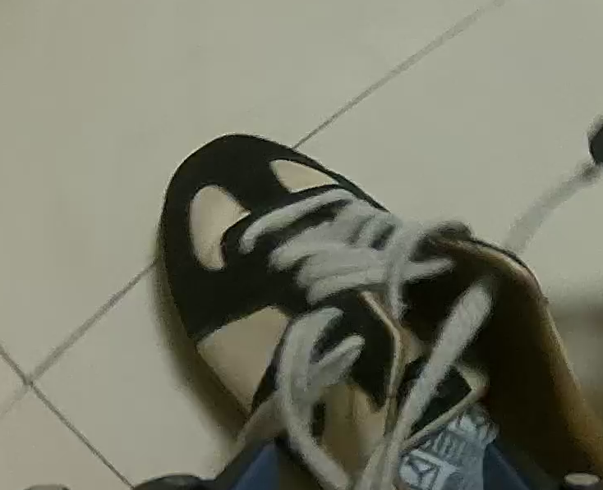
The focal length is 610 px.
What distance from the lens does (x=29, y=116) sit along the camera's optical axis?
0.357m

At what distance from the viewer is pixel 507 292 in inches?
7.87

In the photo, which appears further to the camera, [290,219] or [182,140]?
[182,140]

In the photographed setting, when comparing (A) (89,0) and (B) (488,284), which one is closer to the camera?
(B) (488,284)

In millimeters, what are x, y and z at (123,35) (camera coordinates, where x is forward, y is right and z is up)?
(405, -127, 148)

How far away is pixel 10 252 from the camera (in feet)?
0.980

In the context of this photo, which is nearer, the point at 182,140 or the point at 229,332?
the point at 229,332

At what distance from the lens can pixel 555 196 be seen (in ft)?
1.126

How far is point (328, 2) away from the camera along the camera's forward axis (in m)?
0.439

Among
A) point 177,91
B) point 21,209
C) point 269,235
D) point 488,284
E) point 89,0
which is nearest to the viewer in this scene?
point 488,284

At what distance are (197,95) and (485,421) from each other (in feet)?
0.850

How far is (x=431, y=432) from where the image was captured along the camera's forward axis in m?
0.201

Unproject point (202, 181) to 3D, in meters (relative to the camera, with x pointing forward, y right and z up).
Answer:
(0.269, -0.044, 0.028)

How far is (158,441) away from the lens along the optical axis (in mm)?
249

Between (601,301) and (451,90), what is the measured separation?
171mm

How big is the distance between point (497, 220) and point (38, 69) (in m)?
0.312

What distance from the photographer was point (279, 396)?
19.2 centimetres

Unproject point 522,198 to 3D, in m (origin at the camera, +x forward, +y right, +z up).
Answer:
(0.340, 0.126, 0.029)

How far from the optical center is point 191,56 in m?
0.393

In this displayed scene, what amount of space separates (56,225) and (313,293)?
17.0cm

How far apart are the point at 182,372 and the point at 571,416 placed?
0.164 metres

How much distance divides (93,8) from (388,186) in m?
0.269

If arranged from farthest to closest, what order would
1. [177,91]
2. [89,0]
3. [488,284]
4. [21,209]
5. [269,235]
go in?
[89,0]
[177,91]
[21,209]
[269,235]
[488,284]
